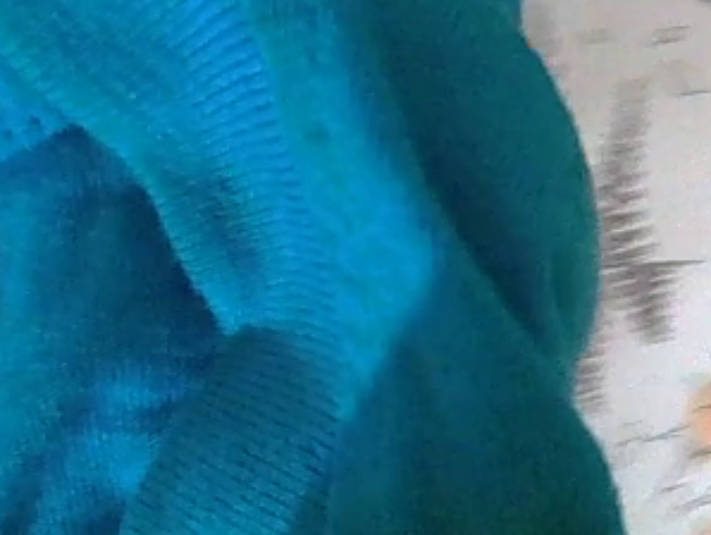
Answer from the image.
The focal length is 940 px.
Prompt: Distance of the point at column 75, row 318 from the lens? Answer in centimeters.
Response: 12.1 cm

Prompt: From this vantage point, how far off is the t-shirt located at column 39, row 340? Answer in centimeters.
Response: 12.1 cm

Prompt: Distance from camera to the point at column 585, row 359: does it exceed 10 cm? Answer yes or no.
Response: Yes

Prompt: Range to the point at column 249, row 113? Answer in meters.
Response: 0.091 m

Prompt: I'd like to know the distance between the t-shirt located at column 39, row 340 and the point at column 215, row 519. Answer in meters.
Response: 0.042 m

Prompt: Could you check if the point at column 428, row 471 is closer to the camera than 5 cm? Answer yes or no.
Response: No

